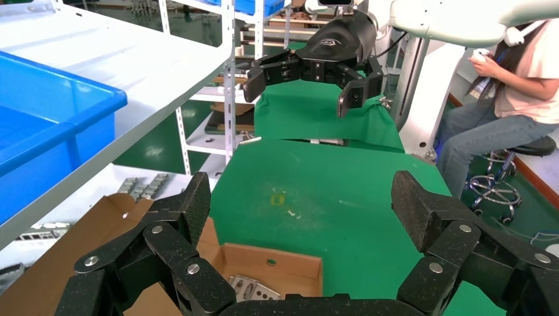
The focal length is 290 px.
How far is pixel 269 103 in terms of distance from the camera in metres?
1.344

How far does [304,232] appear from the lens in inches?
23.91

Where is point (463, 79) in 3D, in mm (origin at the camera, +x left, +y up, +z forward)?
(-2088, 931, 3237)

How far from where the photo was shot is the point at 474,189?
1.957 m

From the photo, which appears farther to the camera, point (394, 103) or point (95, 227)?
point (394, 103)

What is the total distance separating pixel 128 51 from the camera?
60.9 cm

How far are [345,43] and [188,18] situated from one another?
476.9 centimetres

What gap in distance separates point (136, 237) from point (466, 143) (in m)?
1.865

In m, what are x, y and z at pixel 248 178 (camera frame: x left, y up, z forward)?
(0.083, -0.045, 0.748)

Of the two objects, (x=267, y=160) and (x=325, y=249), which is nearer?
(x=325, y=249)

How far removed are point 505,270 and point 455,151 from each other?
1.815 metres

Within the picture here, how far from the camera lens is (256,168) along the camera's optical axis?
2.593ft

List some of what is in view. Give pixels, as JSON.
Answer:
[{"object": "seated person", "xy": [508, 99]}]

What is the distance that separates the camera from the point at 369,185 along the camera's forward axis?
752 mm

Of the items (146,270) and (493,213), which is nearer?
(146,270)

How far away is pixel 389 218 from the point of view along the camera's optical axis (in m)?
0.651

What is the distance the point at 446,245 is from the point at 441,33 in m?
0.582

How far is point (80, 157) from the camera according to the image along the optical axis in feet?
0.979
